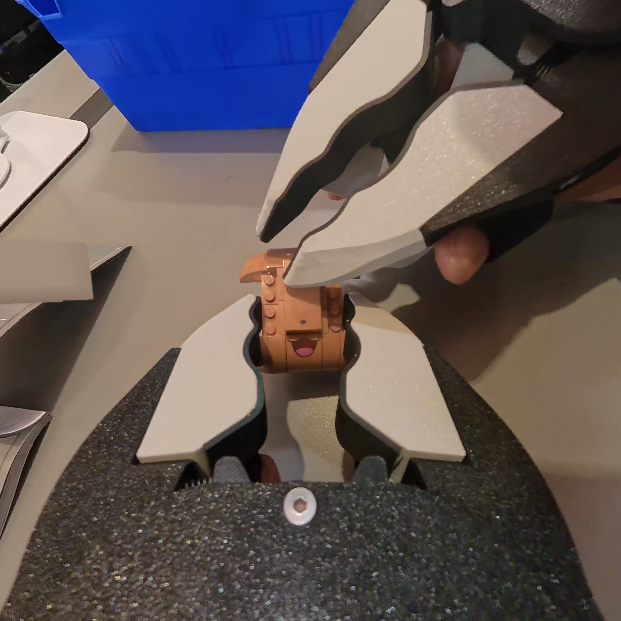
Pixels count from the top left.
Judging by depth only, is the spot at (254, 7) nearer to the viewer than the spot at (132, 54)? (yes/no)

yes

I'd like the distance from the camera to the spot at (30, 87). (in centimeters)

37.0 cm

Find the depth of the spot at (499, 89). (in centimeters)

7.8 cm

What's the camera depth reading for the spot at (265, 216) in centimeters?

11.7 cm

